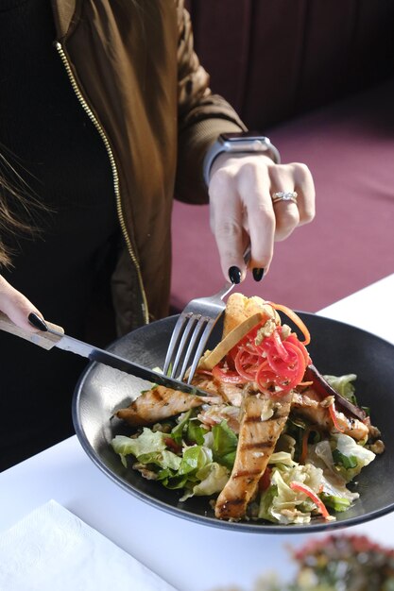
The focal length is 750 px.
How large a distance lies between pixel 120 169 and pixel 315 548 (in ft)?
3.74

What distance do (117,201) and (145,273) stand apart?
0.18m

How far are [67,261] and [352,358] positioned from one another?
0.57m

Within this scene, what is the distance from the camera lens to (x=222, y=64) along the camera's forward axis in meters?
2.27

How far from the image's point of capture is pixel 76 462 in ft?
2.88

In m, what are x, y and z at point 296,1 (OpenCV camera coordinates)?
(0.31, -0.93, 2.37)

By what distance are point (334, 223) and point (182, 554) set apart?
137cm

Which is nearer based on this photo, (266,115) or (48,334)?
(48,334)

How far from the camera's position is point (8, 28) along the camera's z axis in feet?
3.69

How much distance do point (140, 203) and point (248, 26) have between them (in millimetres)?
1157

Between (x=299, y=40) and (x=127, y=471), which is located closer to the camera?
(x=127, y=471)

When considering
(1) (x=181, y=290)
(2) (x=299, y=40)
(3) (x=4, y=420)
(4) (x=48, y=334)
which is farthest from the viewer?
(2) (x=299, y=40)

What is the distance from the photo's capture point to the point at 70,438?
913 mm

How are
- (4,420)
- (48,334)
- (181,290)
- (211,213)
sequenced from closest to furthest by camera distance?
(48,334), (211,213), (4,420), (181,290)

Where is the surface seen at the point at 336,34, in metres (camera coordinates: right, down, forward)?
(0.48, -0.89, 2.58)

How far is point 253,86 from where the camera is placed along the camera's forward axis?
240 centimetres

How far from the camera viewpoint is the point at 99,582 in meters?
0.68

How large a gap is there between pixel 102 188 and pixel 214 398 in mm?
544

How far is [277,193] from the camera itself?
1.12m

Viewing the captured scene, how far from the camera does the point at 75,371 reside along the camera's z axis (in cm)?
146

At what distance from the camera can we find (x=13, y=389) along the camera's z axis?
1.39 m

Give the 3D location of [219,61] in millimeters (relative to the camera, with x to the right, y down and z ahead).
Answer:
(68, -700, 2254)

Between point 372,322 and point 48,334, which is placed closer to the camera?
point 48,334
